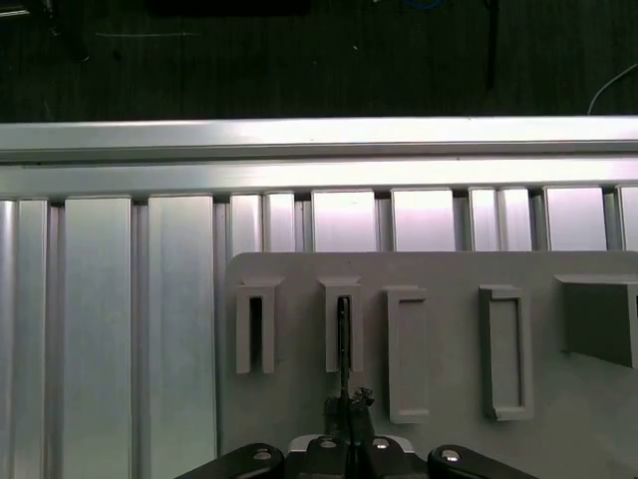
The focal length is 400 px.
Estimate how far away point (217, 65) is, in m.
1.010
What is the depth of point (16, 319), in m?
0.181
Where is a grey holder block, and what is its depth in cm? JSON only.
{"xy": [503, 304], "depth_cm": 17.8}
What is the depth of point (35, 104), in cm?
99.6
